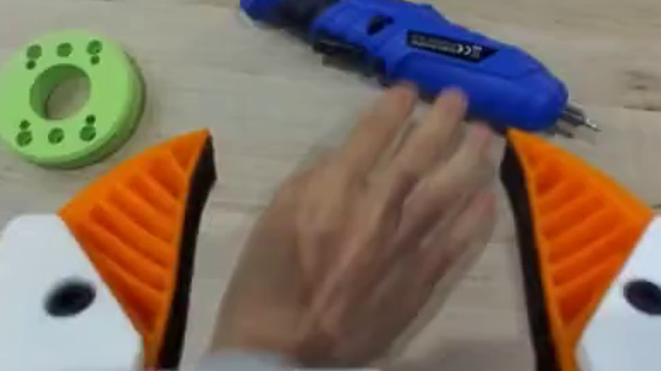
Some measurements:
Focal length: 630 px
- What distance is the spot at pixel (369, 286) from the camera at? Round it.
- That's 29 centimeters.
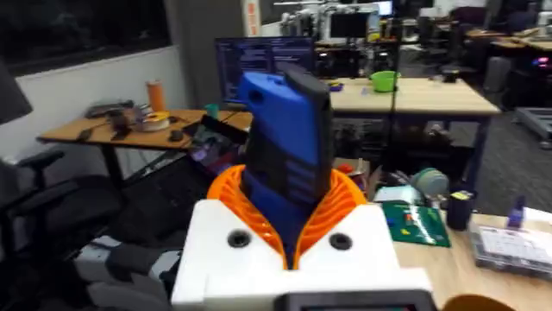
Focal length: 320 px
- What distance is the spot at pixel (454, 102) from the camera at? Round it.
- That's 222 centimeters.
